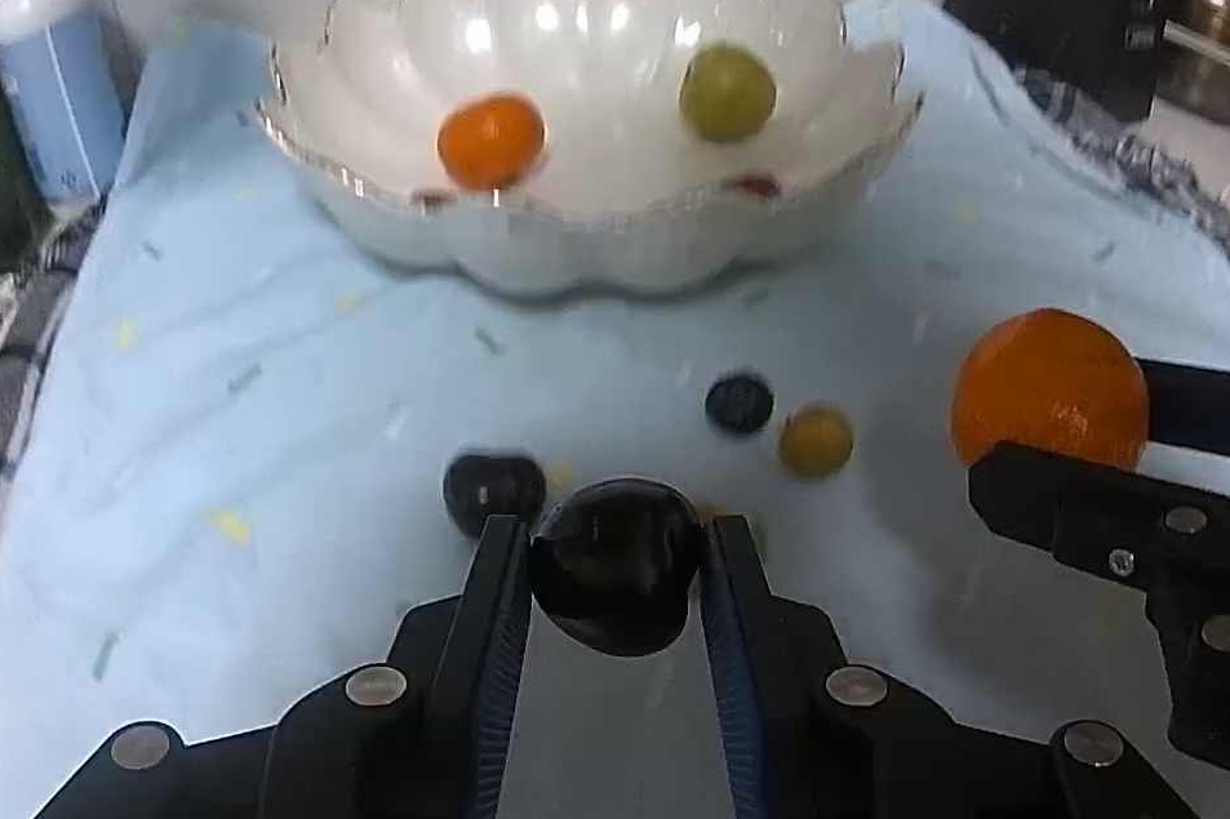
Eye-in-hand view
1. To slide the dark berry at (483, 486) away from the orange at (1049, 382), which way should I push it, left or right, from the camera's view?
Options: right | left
left
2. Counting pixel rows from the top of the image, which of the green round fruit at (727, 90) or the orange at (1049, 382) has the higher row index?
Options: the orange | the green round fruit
the orange
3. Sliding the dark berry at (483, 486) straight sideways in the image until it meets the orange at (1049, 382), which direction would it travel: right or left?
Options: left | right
right
